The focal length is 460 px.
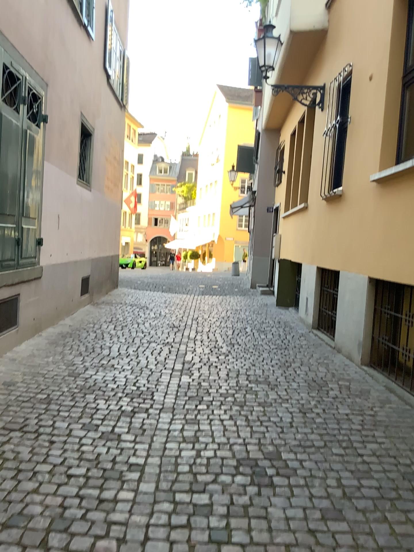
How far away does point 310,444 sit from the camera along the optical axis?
297 cm

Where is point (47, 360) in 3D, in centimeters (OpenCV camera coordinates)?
(-155, 88, 445)

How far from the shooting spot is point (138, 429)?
124 inches

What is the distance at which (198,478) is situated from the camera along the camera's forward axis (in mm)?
2498

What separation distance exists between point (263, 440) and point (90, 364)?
6.89ft

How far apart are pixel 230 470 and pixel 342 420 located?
1.18 m

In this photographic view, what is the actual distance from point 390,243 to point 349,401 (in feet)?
5.56

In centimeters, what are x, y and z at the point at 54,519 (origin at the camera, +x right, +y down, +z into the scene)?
(-69, 113, 206)

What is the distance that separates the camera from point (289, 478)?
2523mm

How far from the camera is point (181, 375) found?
172 inches

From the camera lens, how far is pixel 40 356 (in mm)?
4570

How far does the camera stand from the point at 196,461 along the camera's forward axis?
2695 mm

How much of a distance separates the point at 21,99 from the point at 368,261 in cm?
402

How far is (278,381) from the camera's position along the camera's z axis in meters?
4.25

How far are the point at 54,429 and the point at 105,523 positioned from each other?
1.10 m

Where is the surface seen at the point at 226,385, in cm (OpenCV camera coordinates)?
(18, 104, 410)

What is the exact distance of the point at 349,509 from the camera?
2264mm
